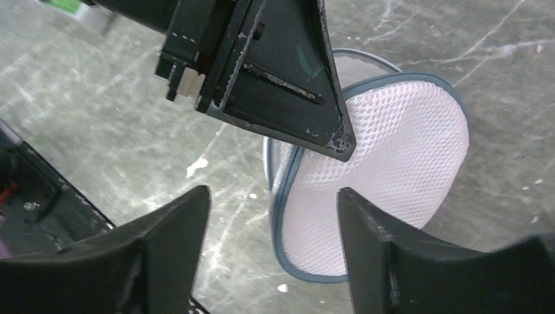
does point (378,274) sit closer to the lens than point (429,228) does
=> yes
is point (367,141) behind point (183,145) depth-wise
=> no
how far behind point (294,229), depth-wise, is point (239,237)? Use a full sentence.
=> The difference in camera distance, point (239,237) minus point (294,229), is 182 millimetres.
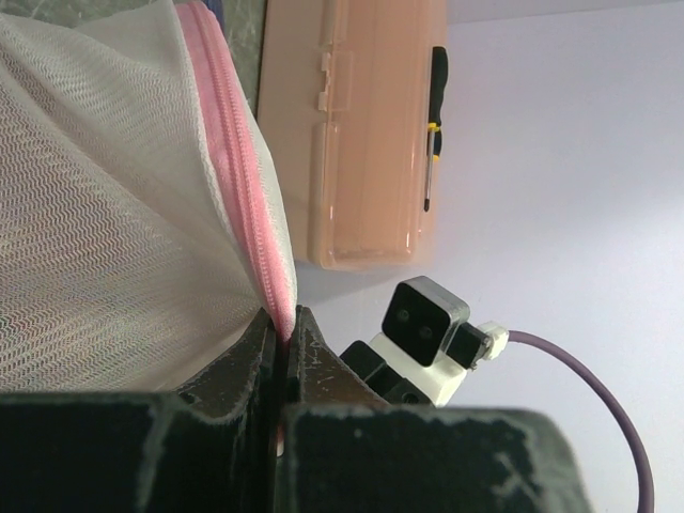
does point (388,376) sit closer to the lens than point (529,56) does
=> yes
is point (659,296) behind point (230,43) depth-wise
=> yes
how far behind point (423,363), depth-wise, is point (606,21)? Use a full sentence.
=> The difference in camera distance, point (606,21) minus point (423,363), is 429 millimetres.
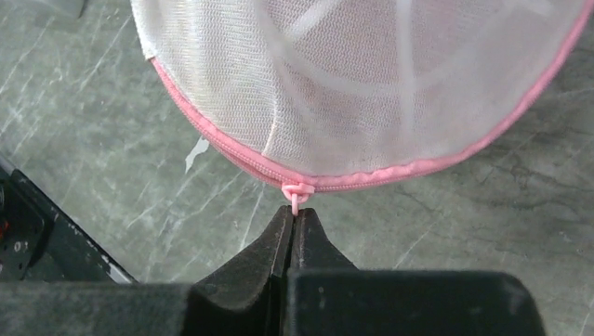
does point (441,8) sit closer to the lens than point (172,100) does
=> yes
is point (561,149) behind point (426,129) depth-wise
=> yes
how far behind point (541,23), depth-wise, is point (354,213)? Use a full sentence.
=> The difference in camera distance, point (354,213) minus point (541,23), is 126 millimetres.
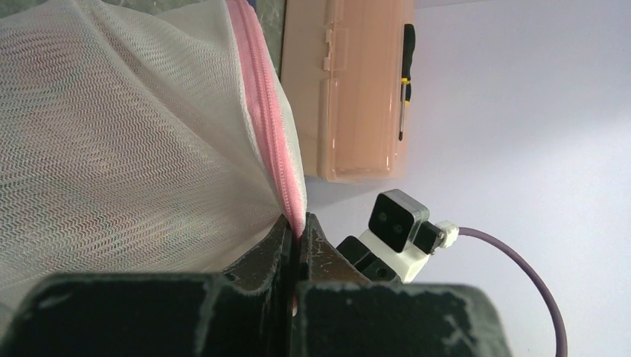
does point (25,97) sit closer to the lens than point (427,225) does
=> yes
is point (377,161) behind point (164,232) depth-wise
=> yes
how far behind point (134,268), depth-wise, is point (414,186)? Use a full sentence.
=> The difference in camera distance, point (414,186) minus point (134,268), is 556 millimetres.
